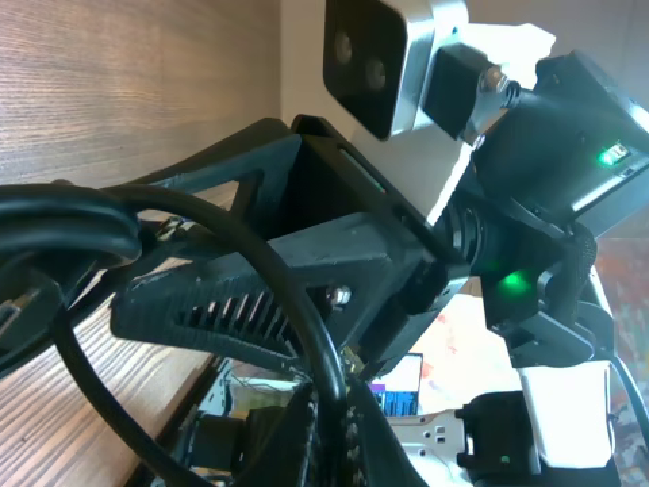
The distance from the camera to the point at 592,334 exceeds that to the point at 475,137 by 4 inches.
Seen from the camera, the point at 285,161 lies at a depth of 7 inches.
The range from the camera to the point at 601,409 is 13 inches.
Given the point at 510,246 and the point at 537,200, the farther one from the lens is the point at 510,246.
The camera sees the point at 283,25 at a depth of 34 inches.
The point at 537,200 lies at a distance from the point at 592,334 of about 4 inches.
